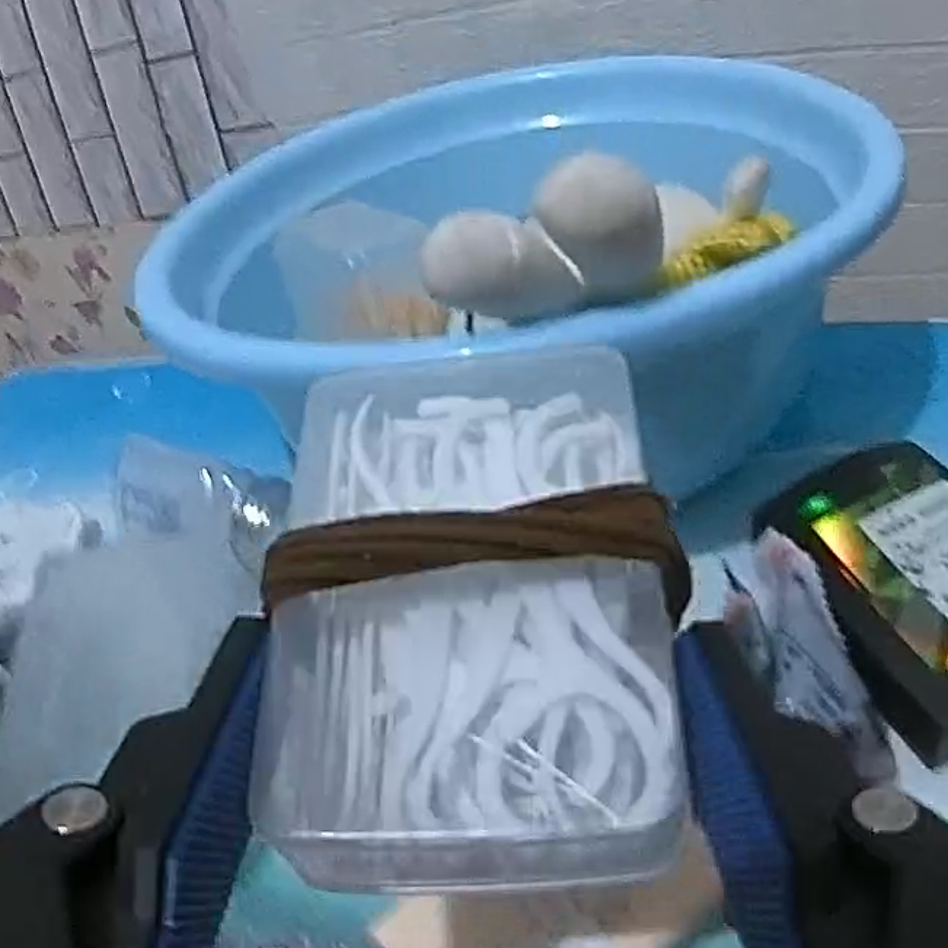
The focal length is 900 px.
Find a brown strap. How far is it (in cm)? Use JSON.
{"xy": [616, 522], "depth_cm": 11.4}
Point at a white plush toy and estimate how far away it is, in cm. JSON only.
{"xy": [600, 232], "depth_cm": 17.3}
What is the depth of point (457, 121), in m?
0.392
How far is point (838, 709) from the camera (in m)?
0.169
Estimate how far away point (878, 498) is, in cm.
22.2
